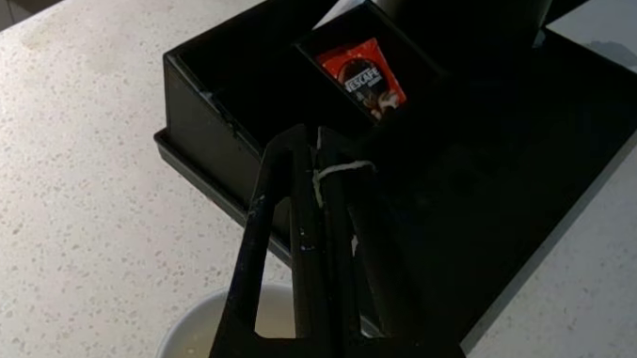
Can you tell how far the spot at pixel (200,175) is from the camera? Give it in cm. roughly 40.5 centimetres
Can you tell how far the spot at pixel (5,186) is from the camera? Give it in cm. roughly 39.4 centimetres
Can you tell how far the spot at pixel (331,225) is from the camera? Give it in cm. roughly 9.8 centimetres
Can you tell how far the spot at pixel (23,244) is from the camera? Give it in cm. roughly 36.7 centimetres
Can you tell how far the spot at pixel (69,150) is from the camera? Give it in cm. roughly 42.3 centimetres
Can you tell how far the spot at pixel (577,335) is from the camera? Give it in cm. roughly 38.7 centimetres
